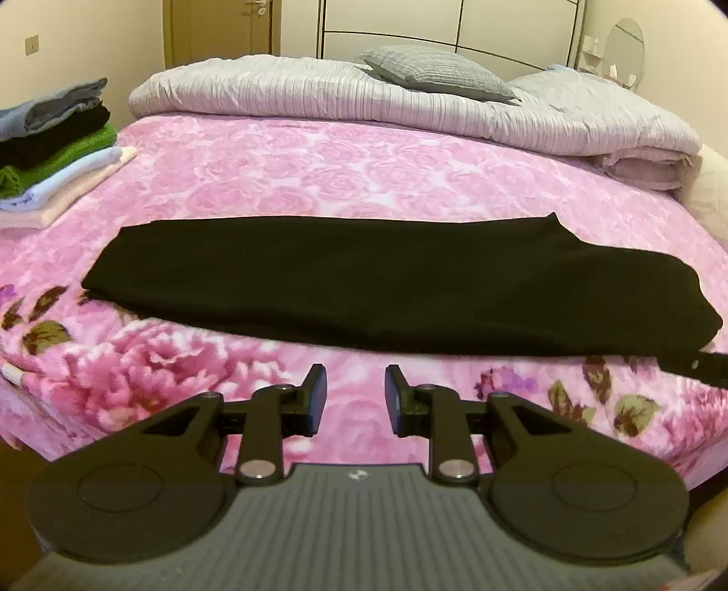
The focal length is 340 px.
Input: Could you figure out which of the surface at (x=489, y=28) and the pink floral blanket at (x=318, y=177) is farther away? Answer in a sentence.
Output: The surface at (x=489, y=28) lies farther out.
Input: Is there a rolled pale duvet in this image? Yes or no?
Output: yes
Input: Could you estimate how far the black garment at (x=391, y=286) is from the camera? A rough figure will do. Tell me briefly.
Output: 33 centimeters or so.
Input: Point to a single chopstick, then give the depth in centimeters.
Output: I don't see the single chopstick anywhere in the frame.
